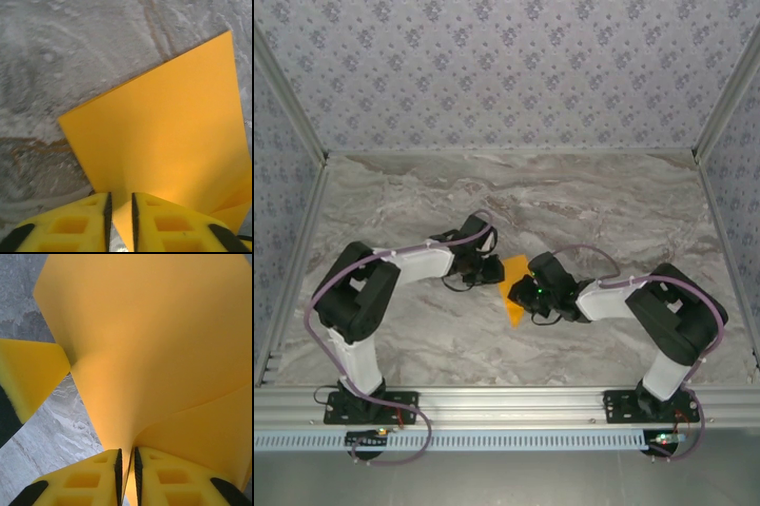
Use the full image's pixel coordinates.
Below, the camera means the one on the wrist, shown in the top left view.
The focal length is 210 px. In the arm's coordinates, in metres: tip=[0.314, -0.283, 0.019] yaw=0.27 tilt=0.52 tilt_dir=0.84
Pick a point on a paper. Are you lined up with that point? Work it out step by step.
Paper: at (168, 120)
Where the gripper would land: (118, 200)
Error right in the image ≈ 0.025 m
Error up in the image ≈ 0.036 m
Image right, in the arm's axes = (cos(yaw), sin(yaw)) = (cos(0.27), sin(0.27)) = (0.964, 0.267)
Image up, in the arm's axes = (-sin(yaw), cos(yaw)) = (-0.267, 0.964)
Move = error right × image right + error up × image up = 0.025 × (0.964, 0.267) + 0.036 × (-0.267, 0.964) = (0.014, 0.041) m
Target = tip + move = (0.314, -0.283) + (0.014, 0.041) = (0.328, -0.242) m
Length of the move = √(0.014² + 0.041²) = 0.043 m
Lined up (within 0.02 m)? 0.043 ≥ 0.02, so no
